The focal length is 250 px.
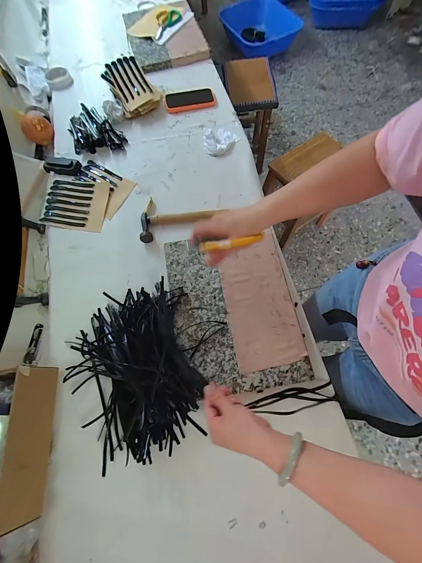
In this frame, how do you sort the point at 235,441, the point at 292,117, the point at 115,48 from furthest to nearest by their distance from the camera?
the point at 292,117 → the point at 115,48 → the point at 235,441

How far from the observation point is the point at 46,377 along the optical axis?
0.532 meters

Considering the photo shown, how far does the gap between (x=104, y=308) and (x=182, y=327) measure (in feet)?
0.673

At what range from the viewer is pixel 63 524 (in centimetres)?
46.5

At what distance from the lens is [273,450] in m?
0.338

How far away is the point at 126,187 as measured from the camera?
739mm

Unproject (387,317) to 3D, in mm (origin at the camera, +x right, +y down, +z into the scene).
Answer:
(212, 43, 299)

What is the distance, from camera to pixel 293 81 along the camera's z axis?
6.842ft

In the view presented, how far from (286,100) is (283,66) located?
430mm

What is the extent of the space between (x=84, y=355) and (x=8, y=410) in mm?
155

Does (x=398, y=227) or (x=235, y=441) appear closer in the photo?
(x=235, y=441)

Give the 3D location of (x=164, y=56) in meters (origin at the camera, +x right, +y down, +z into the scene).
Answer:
(-0.172, -0.836, 0.925)

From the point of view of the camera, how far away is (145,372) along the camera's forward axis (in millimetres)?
497

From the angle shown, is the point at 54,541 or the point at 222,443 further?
the point at 54,541

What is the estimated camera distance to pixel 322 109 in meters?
1.918

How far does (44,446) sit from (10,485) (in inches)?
2.80

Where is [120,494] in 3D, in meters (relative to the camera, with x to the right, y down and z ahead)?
(-0.172, 0.405, 0.472)

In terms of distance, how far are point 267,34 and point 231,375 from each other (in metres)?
2.713

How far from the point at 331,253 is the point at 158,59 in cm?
123.4

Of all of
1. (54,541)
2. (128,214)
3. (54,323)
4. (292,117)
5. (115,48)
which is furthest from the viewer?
(292,117)

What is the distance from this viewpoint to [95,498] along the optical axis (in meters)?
0.474

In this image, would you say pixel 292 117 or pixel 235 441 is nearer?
pixel 235 441

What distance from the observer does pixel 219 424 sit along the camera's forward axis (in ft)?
1.220
